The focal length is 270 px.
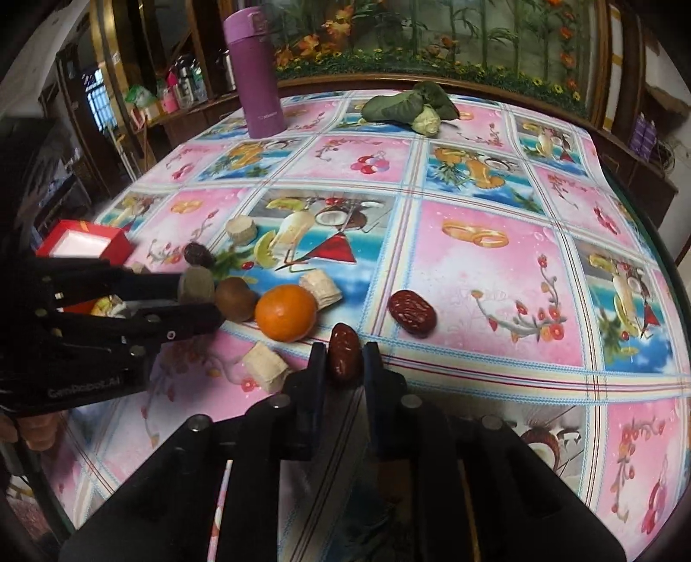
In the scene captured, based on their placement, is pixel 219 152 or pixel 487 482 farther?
pixel 219 152

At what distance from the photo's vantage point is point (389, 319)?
0.143m

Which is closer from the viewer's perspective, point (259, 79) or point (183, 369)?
point (183, 369)

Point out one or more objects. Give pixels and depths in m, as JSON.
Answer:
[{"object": "red date", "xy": [344, 356], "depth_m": 0.114}]

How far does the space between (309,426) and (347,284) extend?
0.331ft

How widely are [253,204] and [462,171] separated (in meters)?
0.214

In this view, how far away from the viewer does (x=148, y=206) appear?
0.912 ft

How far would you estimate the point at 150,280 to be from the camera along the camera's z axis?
0.452 ft

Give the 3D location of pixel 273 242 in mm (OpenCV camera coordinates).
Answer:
(-52, -32, 194)

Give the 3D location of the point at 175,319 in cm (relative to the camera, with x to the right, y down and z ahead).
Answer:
(-8.5, 1.7, 11.6)

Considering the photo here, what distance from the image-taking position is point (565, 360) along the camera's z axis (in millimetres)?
110

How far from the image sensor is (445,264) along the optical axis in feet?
0.537

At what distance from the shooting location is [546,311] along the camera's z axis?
0.433ft

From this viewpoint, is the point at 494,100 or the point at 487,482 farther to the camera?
the point at 494,100

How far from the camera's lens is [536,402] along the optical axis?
10.1 cm

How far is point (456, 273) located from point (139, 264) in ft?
0.771

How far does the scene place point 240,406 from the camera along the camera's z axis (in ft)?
0.388

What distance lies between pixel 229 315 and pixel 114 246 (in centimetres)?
18.1
